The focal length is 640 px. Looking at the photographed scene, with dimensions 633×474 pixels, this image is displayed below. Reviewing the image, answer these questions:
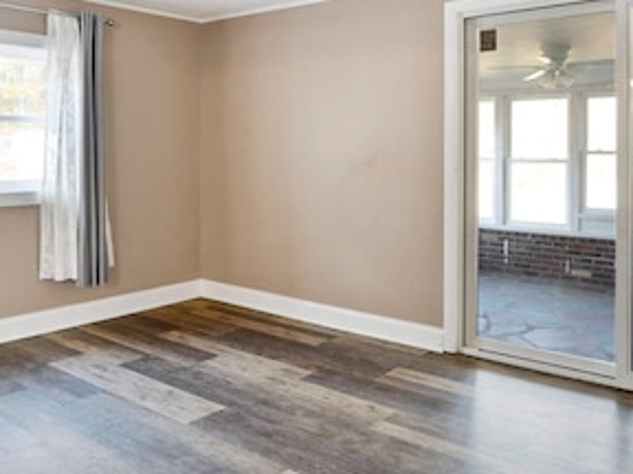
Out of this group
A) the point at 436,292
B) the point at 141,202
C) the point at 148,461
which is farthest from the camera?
the point at 141,202

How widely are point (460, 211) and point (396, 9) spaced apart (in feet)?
4.86

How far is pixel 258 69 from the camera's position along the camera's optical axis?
5250 mm

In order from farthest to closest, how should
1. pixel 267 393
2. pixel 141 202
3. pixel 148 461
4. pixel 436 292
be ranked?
pixel 141 202
pixel 436 292
pixel 267 393
pixel 148 461

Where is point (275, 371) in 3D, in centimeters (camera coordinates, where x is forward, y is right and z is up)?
(404, -26, -79)

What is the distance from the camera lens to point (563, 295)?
15.8 ft

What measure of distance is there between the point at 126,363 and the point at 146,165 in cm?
183

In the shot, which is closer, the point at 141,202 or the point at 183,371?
the point at 183,371

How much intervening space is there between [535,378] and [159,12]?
3954mm

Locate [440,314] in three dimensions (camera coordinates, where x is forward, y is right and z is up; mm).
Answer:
(4467, 822, -495)

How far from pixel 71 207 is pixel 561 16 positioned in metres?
3.57

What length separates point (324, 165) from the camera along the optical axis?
4.97 m

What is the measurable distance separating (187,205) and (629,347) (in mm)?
3591

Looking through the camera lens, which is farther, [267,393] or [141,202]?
[141,202]

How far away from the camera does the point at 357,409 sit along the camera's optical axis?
138 inches

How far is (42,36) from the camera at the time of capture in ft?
14.6

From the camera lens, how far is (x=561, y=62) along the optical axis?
4041mm

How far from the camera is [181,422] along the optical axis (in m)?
3.33

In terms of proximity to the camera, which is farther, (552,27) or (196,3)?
(196,3)

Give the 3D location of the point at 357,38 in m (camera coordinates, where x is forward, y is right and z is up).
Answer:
(4.64, 0.30, 1.49)

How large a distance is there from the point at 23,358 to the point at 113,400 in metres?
1.02

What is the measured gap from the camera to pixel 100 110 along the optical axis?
4734mm

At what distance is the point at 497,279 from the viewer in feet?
14.7
